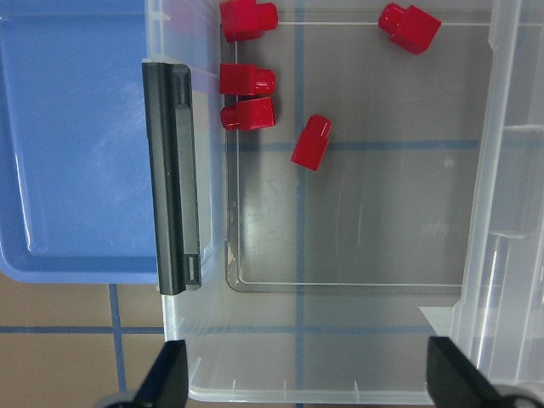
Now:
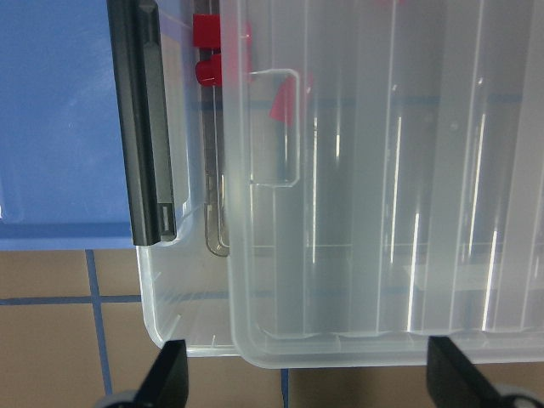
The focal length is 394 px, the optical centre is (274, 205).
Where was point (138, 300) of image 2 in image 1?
[157, 333]
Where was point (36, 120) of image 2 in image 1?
[67, 158]
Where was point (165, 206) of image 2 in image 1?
[191, 256]
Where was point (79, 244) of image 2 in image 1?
[103, 278]
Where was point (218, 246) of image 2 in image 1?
[237, 282]
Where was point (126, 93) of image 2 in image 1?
[158, 153]
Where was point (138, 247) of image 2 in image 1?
[164, 296]
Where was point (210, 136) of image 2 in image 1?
[232, 176]
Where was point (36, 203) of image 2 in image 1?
[63, 237]
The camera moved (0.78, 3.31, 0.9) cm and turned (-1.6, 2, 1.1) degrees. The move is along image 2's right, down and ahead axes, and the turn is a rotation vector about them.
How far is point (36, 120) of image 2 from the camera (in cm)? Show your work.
In image 1: (67, 158)
Lens distortion: small
Corrected for the turn = (67, 158) rotated by (1.6, -2, -1.1) degrees = (47, 150)
Parallax in y = 150 - 120 = 30 px
Pixels from centre = 150 - 205 = -55 px
Depth = (focal length * move down - pixels from centre * move ahead) / parallax = (394 * 3.31 - (-55) * 0.9) / 30 = (1304.14 - (-49.5)) / 30 = 1353.64 / 30 = 45.1 cm
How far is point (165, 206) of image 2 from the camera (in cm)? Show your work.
In image 1: (191, 256)
Lens distortion: small
Corrected for the turn = (191, 256) rotated by (1.6, -2, -1.1) degrees = (178, 247)
Parallax in y = 247 - 206 = 41 px
Pixels from centre = 247 - 205 = 42 px
Depth = (focal length * move down - pixels from centre * move ahead) / parallax = (394 * 3.31 - 42 * 0.9) / 41 = (1304.14 - 37.8) / 41 = 1266.34 / 41 = 30.9 cm
